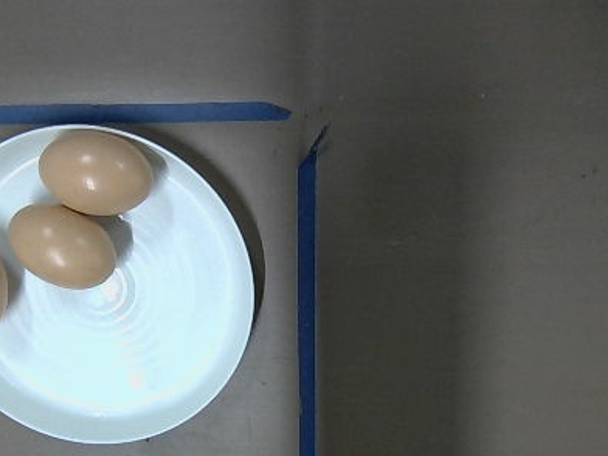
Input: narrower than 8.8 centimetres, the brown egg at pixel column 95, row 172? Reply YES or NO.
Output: YES.
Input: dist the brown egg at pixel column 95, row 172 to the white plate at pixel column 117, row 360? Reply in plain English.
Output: distance from the brown egg at pixel column 95, row 172 to the white plate at pixel column 117, row 360 is roughly 4.7 inches
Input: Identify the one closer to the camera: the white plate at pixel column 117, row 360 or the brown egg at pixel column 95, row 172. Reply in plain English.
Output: Of the white plate at pixel column 117, row 360 and the brown egg at pixel column 95, row 172, the lower depth value goes to the brown egg.
